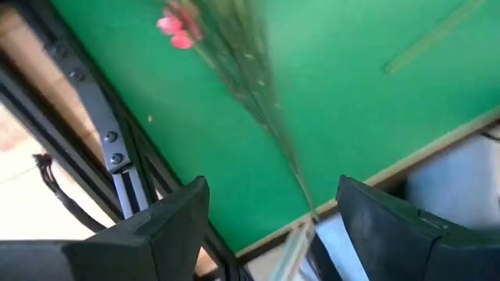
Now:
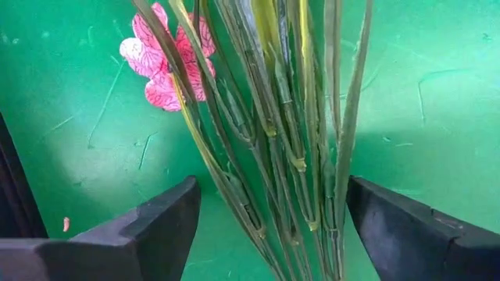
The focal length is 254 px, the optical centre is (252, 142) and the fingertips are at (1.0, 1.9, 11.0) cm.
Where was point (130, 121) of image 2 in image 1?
[168, 58]
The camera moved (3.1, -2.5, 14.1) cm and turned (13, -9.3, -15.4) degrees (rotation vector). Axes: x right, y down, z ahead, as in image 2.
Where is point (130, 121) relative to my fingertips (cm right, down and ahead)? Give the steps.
Match in image 1: (168, 58)
Lens distortion: small
With the camera's turn undone = (168, 58) rotated by (-13, 9.3, 15.4) degrees = (230, 107)
Parallax in x = 230 − 130 = 100 px
Pixels from centre = 230 − 252 = -22 px
Depth = (focal length × move right − pixels from centre × move ahead) ÷ parallax = (254 × 3.1 − (-22) × 14.1) ÷ 100 = (787.4 − (-310.2)) ÷ 100 = 1097.6 ÷ 100 = 11.0 cm
Right of the camera = (x − centre x) × depth ÷ focal length = (130 − 252) × 11.0 ÷ 254 = -5.3 cm
Down from the camera = (y − centre y) × depth ÷ focal length = (121 − 142) × 11.0 ÷ 254 = -0.9 cm
From the fingertips = (right, down, depth) − fingertips = (-5.3, -0.9, 11.0) − (1.0, 1.9, 11.0) = (-6.3, -2.8, 0.0) cm
If I closed now, would that point be between the fingertips? no
